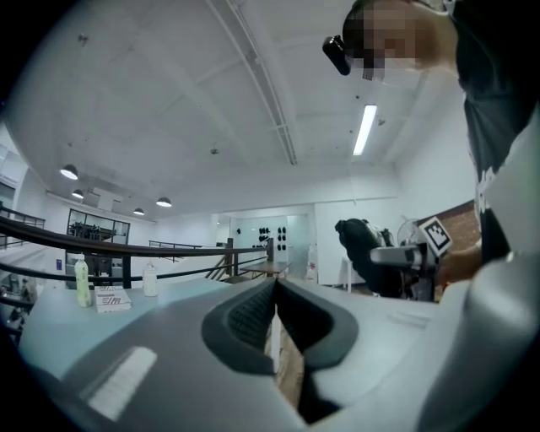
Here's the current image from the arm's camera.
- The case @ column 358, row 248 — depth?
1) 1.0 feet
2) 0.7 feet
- 2
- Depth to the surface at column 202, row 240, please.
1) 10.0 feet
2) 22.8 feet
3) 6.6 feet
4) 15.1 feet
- 4
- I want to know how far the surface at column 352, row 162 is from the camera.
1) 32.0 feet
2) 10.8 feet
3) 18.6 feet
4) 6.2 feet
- 2
